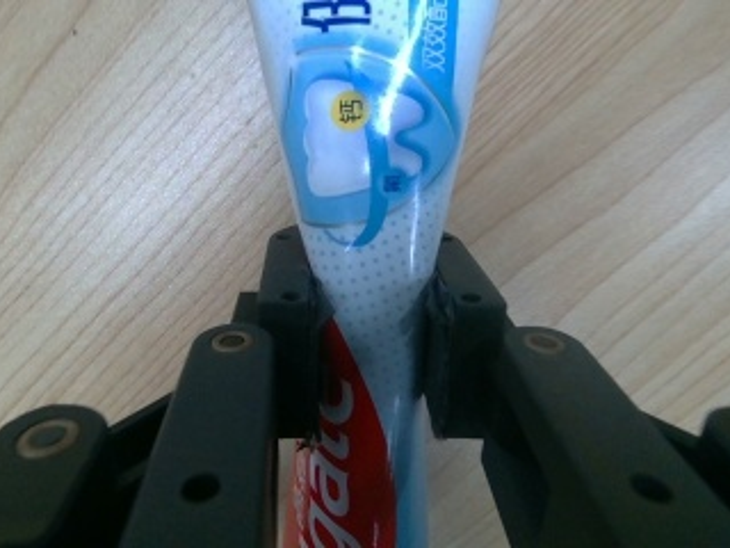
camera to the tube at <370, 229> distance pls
~7.4 centimetres
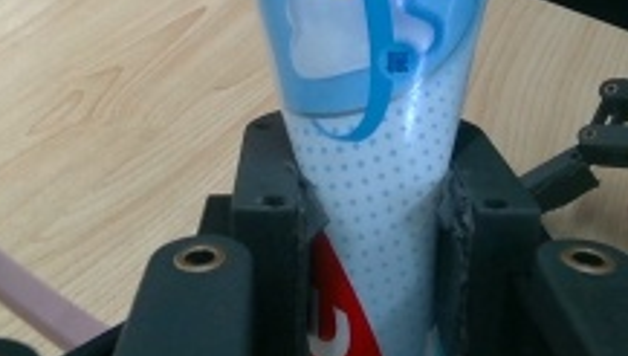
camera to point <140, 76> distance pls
~32.2 centimetres
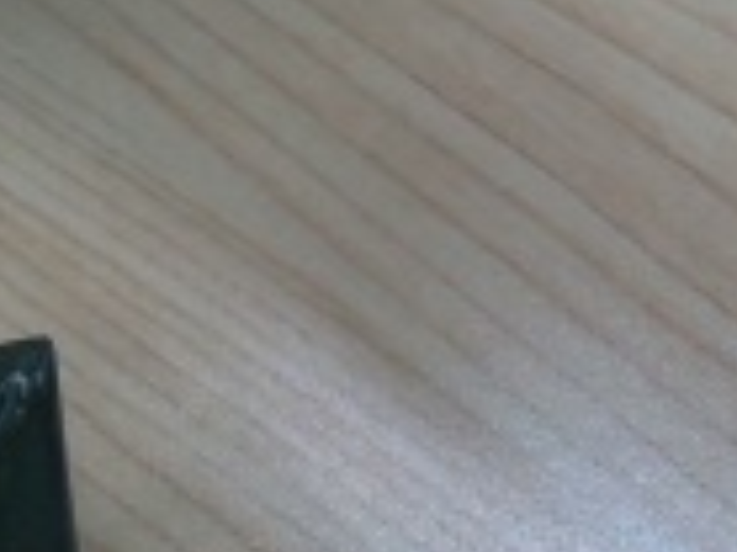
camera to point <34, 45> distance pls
~13.4 centimetres
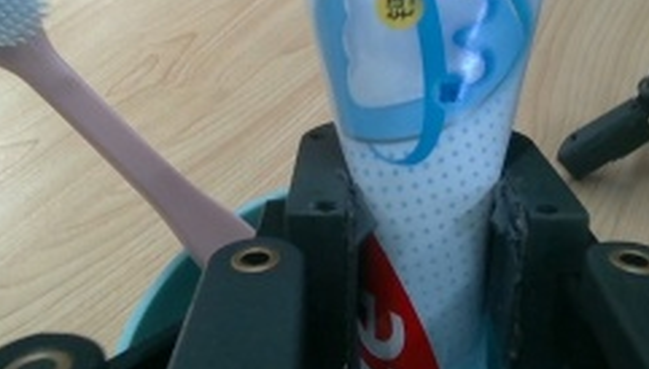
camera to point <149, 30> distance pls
~32.3 centimetres
